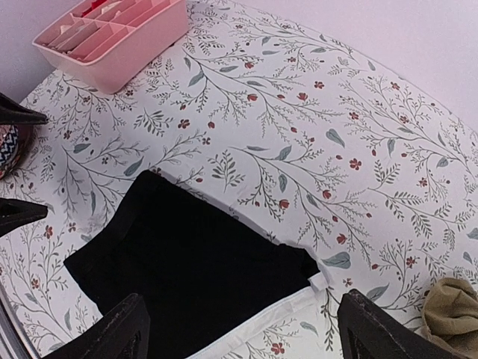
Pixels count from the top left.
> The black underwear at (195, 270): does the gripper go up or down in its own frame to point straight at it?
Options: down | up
down
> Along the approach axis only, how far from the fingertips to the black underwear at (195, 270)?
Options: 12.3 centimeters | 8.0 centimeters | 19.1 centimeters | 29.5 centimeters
12.3 centimeters
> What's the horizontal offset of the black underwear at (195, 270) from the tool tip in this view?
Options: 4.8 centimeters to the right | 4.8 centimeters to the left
4.8 centimeters to the left
